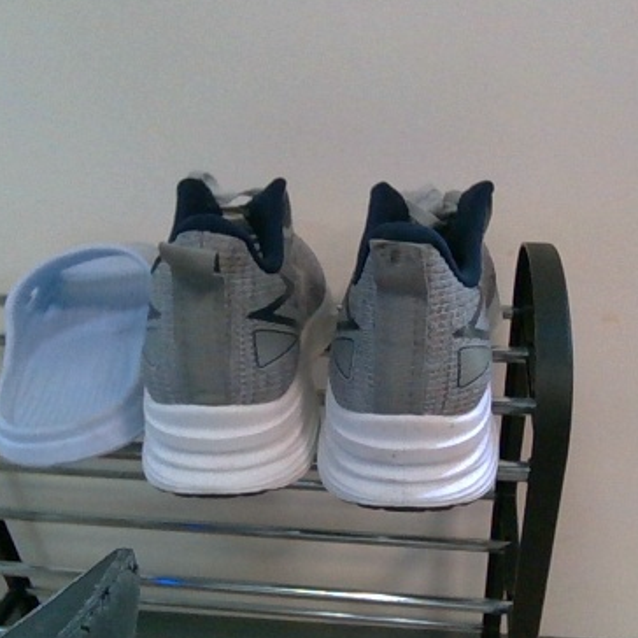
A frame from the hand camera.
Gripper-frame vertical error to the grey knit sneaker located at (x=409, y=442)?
The up/down move of the end effector in its own frame that lines it up with the grey knit sneaker located at (x=409, y=442) is 3.6 in down.
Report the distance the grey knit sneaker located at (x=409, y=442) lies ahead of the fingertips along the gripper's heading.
The fingertips would draw level with the grey knit sneaker located at (x=409, y=442) after a forward move of 7.1 in.
